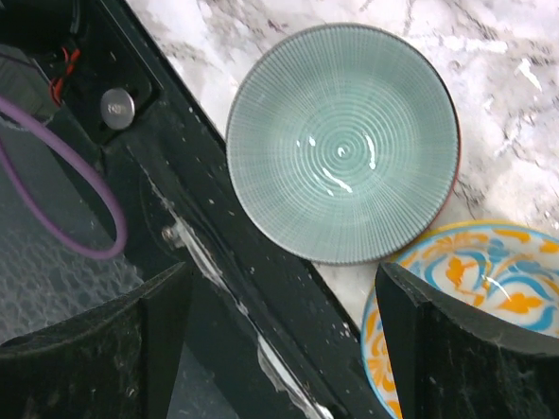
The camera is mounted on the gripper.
Hit the floral cream-yellow bowl at column 498, row 298 from its right side, as seen in the image: would it move toward the picture's middle?
Answer:
yes
Should someone who says the black frame rail at column 233, row 307 appears right of the gripper in the wrist camera view be corrected?
Answer:
yes
Which side of the floral cream-yellow bowl at column 498, row 298 do I nudge, right or left, so it ends up closer to the middle of the image?
Answer:
right
